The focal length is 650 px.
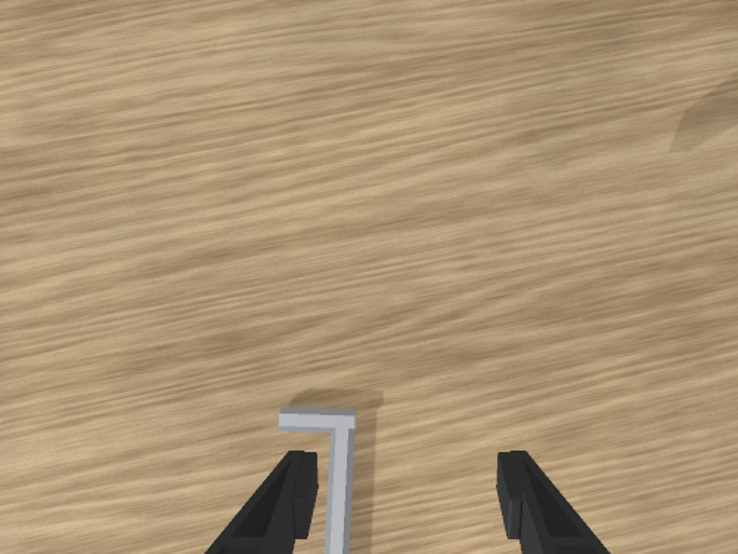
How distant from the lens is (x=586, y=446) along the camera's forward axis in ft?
0.666

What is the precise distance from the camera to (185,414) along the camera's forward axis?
207 mm

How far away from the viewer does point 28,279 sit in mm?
215

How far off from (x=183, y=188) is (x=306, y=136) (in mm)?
44

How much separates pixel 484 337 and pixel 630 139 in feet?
0.282

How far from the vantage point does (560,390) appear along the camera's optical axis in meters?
0.206

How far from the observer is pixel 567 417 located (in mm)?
205

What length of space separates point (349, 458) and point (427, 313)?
52 millimetres

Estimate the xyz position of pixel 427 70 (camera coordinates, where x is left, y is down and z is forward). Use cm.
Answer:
(-2.0, -7.2, 22.4)

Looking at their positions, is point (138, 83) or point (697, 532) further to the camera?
point (138, 83)

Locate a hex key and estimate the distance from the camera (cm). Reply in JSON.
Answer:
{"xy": [337, 492], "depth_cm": 19.6}

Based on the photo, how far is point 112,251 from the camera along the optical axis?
0.216m

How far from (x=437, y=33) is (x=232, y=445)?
15.5cm

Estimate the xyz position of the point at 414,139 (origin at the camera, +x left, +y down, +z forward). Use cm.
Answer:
(-1.5, -4.7, 22.0)

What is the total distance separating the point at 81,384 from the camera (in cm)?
20.9

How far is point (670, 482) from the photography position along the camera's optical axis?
0.201m
